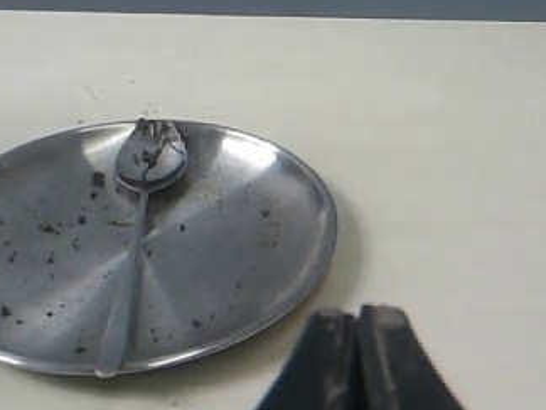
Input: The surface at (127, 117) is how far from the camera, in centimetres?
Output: 54.8
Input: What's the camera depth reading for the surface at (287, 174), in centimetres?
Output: 46.5
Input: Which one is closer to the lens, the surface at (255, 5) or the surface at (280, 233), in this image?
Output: surface at (280, 233)
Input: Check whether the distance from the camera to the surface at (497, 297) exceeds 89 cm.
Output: No
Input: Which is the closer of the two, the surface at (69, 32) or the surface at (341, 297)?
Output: surface at (341, 297)
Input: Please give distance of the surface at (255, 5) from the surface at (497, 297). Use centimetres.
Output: 62.3
